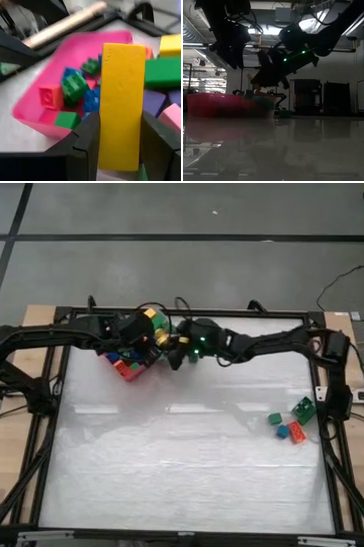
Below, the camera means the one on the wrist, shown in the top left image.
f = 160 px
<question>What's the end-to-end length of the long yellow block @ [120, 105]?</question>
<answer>76 mm.</answer>
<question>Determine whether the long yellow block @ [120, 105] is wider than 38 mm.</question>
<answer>No.</answer>
